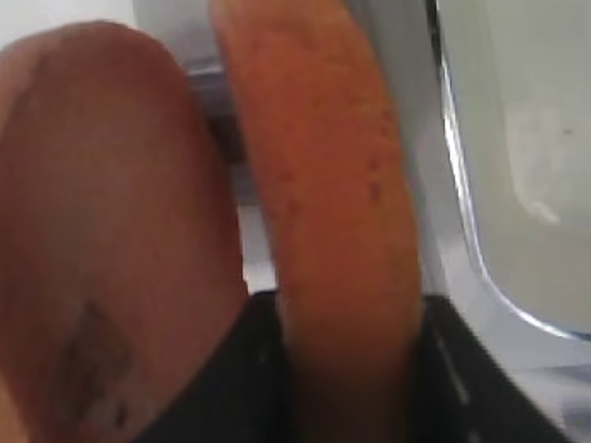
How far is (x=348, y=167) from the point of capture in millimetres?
92

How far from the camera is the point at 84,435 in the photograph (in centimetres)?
12.4

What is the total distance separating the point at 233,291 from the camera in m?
0.19

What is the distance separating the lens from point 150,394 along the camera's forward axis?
5.61 inches

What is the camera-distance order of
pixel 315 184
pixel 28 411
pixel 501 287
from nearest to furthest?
pixel 315 184, pixel 28 411, pixel 501 287

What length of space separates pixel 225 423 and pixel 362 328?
20mm

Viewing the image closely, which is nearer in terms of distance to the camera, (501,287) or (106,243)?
(106,243)

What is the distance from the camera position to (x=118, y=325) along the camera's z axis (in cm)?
13.6

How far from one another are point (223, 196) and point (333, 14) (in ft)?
0.31

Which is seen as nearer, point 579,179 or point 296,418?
point 296,418

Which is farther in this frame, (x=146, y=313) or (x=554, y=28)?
(x=554, y=28)

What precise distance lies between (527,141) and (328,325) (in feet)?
0.34

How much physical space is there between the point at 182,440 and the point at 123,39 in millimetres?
88

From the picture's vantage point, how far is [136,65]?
153 mm

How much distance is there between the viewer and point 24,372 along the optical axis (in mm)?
115

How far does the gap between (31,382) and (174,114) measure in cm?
6.7

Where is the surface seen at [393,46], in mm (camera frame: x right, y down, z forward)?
(21, -38, 176)

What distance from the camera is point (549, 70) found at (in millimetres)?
174

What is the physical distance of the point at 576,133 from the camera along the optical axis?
0.18 meters

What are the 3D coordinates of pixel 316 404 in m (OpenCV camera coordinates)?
(0.003, 0.022, 0.101)

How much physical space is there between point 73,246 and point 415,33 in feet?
0.28

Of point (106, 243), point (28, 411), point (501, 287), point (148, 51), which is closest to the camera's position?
point (28, 411)

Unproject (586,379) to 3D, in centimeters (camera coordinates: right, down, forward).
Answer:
(18.1, 9.8, 52.2)
